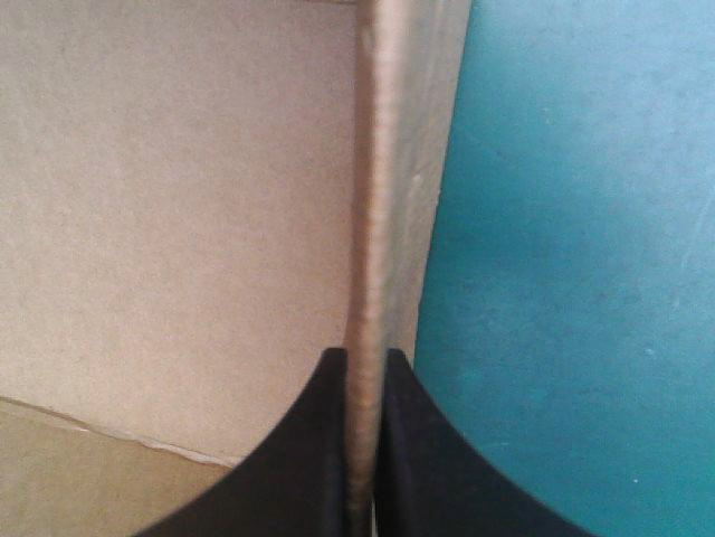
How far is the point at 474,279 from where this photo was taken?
0.559ft

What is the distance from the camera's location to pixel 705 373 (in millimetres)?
160

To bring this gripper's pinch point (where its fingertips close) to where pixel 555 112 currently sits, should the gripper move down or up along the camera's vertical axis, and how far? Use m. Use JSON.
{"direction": "up", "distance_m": 0.068}

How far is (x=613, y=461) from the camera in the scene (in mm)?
173

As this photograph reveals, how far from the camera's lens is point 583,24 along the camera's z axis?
0.146 m

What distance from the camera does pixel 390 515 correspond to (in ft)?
0.258

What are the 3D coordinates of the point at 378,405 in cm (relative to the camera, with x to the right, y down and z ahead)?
(0.4, 2.8, 9.6)

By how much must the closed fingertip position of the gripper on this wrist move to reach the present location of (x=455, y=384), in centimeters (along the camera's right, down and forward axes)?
(3.1, 1.4, 5.9)

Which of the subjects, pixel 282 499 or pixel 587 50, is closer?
pixel 282 499

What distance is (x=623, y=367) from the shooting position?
6.51 inches

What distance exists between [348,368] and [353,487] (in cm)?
2.1

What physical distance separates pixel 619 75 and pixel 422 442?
115 millimetres

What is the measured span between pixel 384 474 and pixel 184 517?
0.036m

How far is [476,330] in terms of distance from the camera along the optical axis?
0.174 metres

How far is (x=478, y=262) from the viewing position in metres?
0.169

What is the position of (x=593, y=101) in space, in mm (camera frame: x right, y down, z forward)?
(64, -38, 150)

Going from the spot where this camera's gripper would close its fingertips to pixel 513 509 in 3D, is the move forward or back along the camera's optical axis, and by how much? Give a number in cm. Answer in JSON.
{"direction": "back", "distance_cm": 5.7}

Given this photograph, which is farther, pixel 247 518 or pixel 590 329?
pixel 590 329

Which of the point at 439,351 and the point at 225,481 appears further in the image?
the point at 439,351

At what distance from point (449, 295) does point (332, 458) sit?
10.3 centimetres

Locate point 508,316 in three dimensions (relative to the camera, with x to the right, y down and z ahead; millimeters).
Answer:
(47, 23, 170)

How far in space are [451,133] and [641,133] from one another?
0.050m

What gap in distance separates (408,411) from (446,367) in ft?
0.305

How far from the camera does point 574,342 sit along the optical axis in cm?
16.7

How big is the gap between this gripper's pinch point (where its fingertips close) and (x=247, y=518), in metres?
0.062
